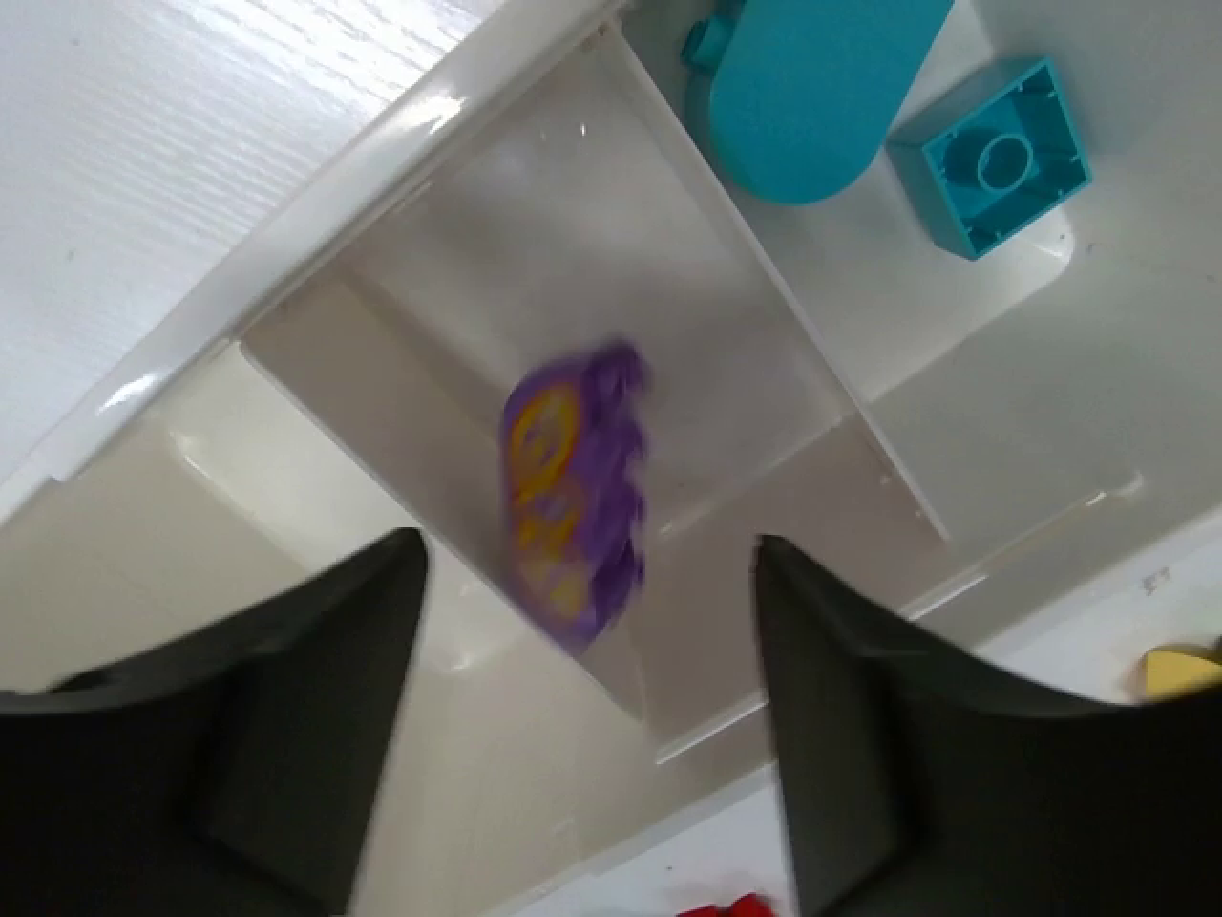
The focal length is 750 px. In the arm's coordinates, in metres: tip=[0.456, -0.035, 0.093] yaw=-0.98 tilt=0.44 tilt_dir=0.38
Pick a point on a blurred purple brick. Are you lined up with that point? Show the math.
Blurred purple brick: pixel (569, 488)
Going straight down, the gripper lands at: (575, 498)
Offset right in the image ≈ -0.001 m
Offset up in the image ≈ 0.001 m
Image right, in the arm's axes = (cos(yaw), sin(yaw)) = (cos(-0.98), sin(-0.98)) = (0.557, -0.830)
Image up, in the arm's axes = (-sin(yaw), cos(yaw)) = (0.830, 0.557)
Move = offset right × image right + offset up × image up = -0.001 × (0.557, -0.830) + 0.001 × (0.830, 0.557) = (0.000, 0.001) m
Target = tip + move = (0.456, -0.035) + (0.000, 0.001) = (0.456, -0.034) m
Distance to move = √(0.000² + 0.001²) = 0.001 m
Lined up (within 0.02 m)? 0.001 < 0.02, so yes
